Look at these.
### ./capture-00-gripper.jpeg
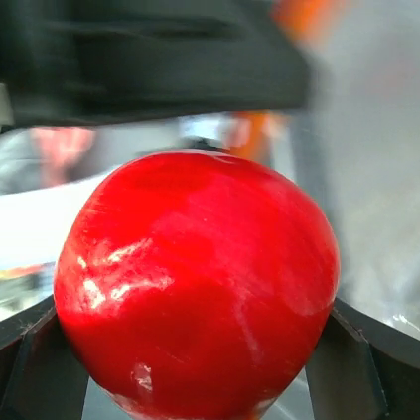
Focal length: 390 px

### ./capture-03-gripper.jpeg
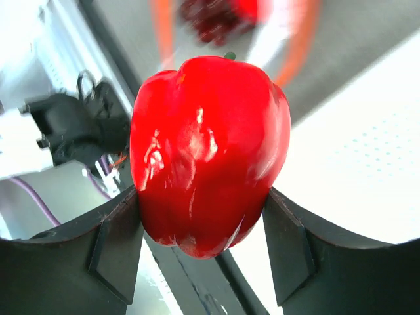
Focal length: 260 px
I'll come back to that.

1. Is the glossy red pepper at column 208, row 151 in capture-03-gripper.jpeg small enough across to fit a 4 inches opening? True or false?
True.
